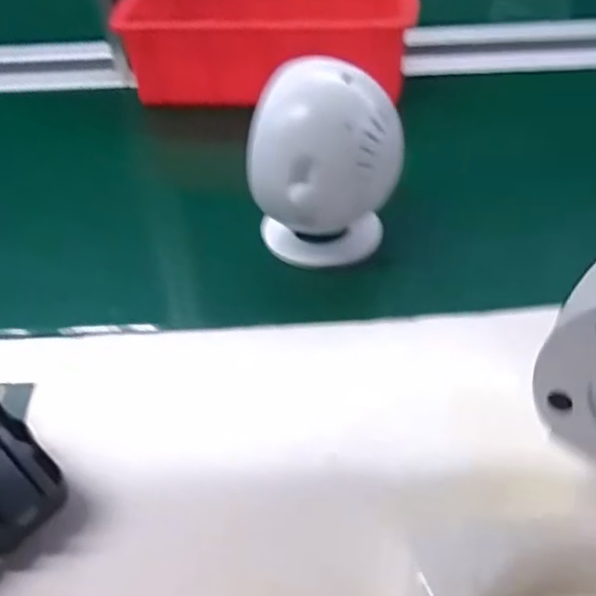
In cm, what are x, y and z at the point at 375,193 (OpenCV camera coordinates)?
(5.5, -7.0, 45.3)

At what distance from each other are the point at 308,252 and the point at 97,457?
0.23 m

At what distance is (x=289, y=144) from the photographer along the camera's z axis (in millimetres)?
421

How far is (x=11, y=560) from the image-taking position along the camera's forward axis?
0.31 m

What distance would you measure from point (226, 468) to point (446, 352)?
157mm

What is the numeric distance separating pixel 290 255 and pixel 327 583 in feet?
0.86

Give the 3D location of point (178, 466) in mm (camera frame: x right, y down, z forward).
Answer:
(-70, 99, 362)

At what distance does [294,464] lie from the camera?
1.196ft

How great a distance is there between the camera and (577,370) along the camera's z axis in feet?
0.83

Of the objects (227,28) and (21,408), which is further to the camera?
(227,28)

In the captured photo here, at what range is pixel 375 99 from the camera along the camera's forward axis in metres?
0.44

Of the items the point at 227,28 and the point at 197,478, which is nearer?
the point at 197,478

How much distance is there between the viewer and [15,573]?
1.006 ft

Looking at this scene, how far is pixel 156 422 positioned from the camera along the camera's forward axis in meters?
0.39

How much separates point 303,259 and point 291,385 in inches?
4.60

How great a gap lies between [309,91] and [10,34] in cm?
165.5

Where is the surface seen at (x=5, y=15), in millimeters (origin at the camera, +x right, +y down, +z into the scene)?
(-756, -718, 1749)

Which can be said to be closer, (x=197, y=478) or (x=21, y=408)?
(x=197, y=478)

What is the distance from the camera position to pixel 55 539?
32.0 centimetres

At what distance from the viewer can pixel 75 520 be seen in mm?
329

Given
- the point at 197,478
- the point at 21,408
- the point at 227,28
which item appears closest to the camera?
the point at 197,478

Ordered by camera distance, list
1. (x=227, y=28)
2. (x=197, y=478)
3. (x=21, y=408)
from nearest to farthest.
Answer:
(x=197, y=478) → (x=21, y=408) → (x=227, y=28)
